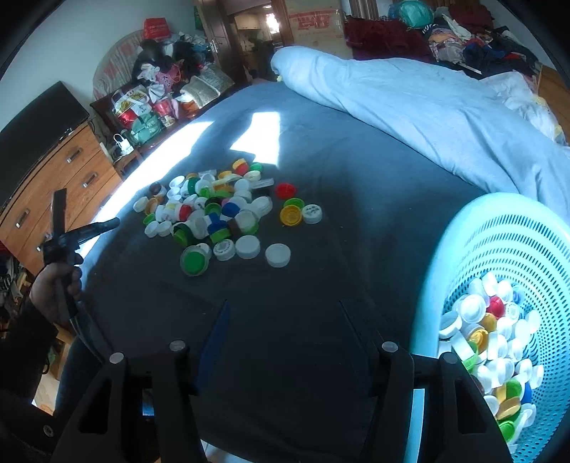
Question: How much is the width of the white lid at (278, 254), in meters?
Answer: 0.031

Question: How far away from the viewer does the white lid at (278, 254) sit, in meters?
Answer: 0.268

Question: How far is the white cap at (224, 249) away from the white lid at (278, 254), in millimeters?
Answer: 70

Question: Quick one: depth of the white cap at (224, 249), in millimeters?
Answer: 279

